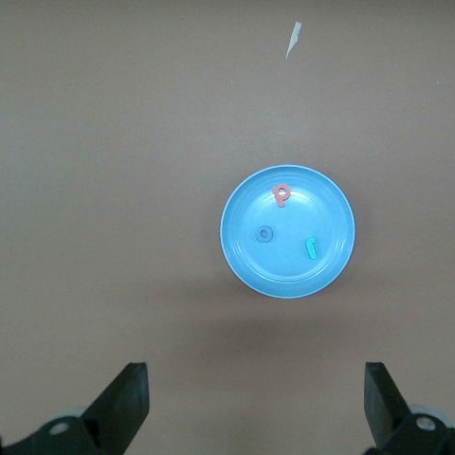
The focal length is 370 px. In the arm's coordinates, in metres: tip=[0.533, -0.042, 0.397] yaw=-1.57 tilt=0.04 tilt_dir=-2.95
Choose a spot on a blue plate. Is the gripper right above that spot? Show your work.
Blue plate: at (249, 270)
Where the gripper would land: (272, 239)
Gap right in the picture ≈ -0.034 m
Gap up in the picture ≈ -0.044 m
Picture right, in the arm's axes = (cos(yaw), sin(yaw)) = (cos(-1.57), sin(-1.57)) = (0.001, -1.000)
Picture up, in the arm's axes = (-sin(yaw), cos(yaw)) = (1.000, 0.001)
Move = gap right * picture right + gap up * picture up = -0.034 * (0.001, -1.000) + (-0.044) * (1.000, 0.001) = (-0.044, 0.034) m
Target = tip + move = (0.533, -0.042) + (-0.044, 0.034) = (0.489, -0.008) m
Length of the move = sqrt((-0.044)^2 + 0.034^2) = 0.056 m
Lined up (within 0.02 m)? 0.056 >= 0.02, so no
